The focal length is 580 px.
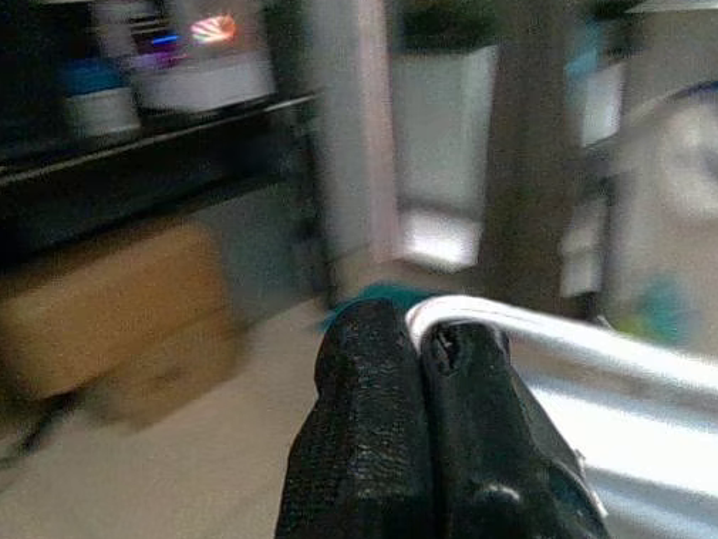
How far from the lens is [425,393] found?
0.235ft

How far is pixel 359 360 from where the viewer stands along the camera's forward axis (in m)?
0.072

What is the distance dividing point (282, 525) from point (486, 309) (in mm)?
52

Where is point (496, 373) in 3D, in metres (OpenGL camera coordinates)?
(0.017, -0.013, -0.072)

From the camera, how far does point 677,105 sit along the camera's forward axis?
563mm

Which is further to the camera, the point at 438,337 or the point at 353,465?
the point at 438,337

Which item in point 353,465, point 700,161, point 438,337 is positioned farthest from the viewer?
point 700,161

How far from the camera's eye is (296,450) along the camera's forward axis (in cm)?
6.7

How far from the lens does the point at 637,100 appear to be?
23.78 inches

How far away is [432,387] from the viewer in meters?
0.072

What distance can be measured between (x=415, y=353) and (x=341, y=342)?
10mm

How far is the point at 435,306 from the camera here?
95 millimetres

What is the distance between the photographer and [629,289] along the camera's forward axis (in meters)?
0.673

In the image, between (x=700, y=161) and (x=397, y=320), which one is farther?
(x=700, y=161)

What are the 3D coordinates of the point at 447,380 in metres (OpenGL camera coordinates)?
(0.011, -0.014, -0.071)

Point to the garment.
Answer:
(671,430)

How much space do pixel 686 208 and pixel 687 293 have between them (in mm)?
88
